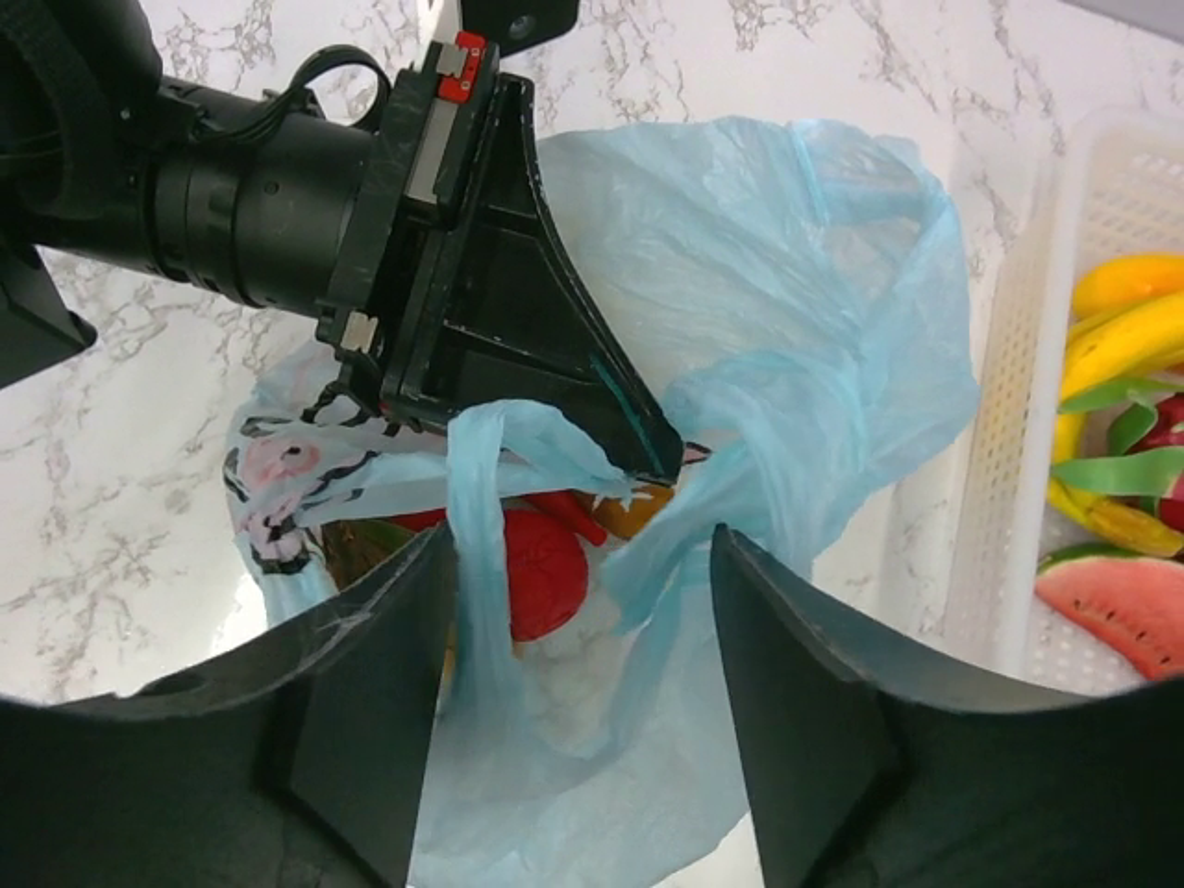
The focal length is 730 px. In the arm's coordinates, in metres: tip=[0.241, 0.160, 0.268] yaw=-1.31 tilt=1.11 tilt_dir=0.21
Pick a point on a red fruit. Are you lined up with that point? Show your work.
Red fruit: at (1123, 596)
Spot straight below the gripper: (535, 595)
Offset right in the picture ~ 0.331 m
Offset up in the picture ~ -0.002 m
Picture right, in the arm's axes = (cos(yaw), sin(yaw)) = (cos(-1.31), sin(-1.31)) = (0.258, -0.966)
Picture up, in the arm's axes = (-sin(yaw), cos(yaw)) = (0.966, 0.258)
Move = offset right * picture right + offset up * picture up = 0.331 * (0.258, -0.966) + (-0.002) * (0.966, 0.258) = (0.083, -0.320) m
Goal = tip + move = (0.241, 0.160) + (0.083, -0.320) = (0.324, -0.160) m
Distance to move = sqrt(0.083**2 + (-0.320)**2) = 0.331 m
Lined up (within 0.02 m)? 0.331 >= 0.02, so no
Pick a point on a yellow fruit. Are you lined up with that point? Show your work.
Yellow fruit: at (1133, 278)
Spot straight below the gripper: (535, 595)
Offset right in the picture ~ 0.354 m
Offset up in the picture ~ 0.184 m
Picture right, in the arm's axes = (cos(yaw), sin(yaw)) = (cos(-1.31), sin(-1.31)) = (0.258, -0.966)
Picture up, in the arm's axes = (-sin(yaw), cos(yaw)) = (0.966, 0.258)
Move = offset right * picture right + offset up * picture up = 0.354 * (0.258, -0.966) + 0.184 * (0.966, 0.258) = (0.269, -0.294) m
Goal = tip + move = (0.241, 0.160) + (0.269, -0.294) = (0.510, -0.134) m
Distance to move = sqrt(0.269**2 + (-0.294)**2) = 0.398 m
Lined up (within 0.02 m)? 0.398 >= 0.02, so no
